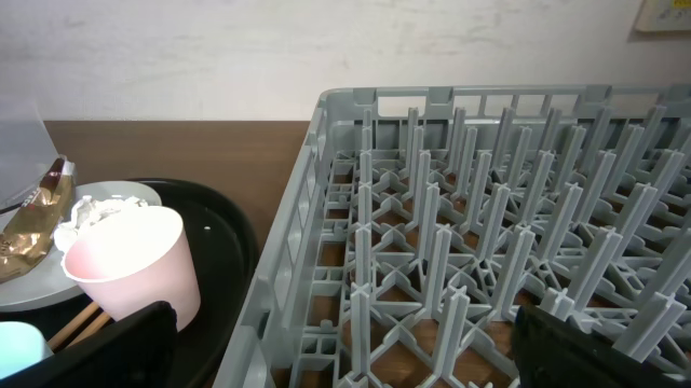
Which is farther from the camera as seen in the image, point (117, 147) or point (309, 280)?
point (117, 147)

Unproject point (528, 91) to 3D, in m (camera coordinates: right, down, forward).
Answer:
(0.227, -0.124, 0.424)

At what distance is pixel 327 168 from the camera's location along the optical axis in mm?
429

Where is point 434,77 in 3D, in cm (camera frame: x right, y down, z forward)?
(15.2, -19.1, 57.6)

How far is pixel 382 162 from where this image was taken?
0.46 meters

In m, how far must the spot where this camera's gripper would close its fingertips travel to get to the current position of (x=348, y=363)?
0.17

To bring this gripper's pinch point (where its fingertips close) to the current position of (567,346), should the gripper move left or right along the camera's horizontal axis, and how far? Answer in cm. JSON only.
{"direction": "right", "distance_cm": 4.7}

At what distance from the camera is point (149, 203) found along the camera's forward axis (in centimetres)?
41.2

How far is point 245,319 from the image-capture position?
0.18 m

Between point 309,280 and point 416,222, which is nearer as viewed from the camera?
point 309,280

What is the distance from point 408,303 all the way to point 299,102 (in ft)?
1.46

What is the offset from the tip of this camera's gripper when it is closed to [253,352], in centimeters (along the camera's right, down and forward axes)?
(-4.3, 4.3, 7.4)

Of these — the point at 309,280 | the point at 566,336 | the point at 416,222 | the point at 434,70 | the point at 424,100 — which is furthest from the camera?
the point at 434,70

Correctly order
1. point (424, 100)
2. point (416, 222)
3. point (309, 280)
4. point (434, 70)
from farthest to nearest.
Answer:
point (434, 70)
point (424, 100)
point (416, 222)
point (309, 280)

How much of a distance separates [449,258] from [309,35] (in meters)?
0.42

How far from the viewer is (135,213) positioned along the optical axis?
279 mm

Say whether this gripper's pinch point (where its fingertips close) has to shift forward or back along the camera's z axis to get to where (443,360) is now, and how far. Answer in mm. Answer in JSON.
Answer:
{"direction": "forward", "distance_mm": 131}

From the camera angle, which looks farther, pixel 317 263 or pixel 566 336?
pixel 317 263

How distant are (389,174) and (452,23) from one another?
0.916 ft

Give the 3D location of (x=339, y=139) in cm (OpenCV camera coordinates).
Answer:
(-0.4, -7.4, 48.4)

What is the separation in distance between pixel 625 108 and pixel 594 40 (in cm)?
15.0

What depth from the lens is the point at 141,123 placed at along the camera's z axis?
665mm

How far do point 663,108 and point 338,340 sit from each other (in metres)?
0.47

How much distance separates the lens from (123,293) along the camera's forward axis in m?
0.23

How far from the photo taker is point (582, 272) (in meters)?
0.24

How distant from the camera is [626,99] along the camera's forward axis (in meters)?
0.43

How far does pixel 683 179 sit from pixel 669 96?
10.5 centimetres
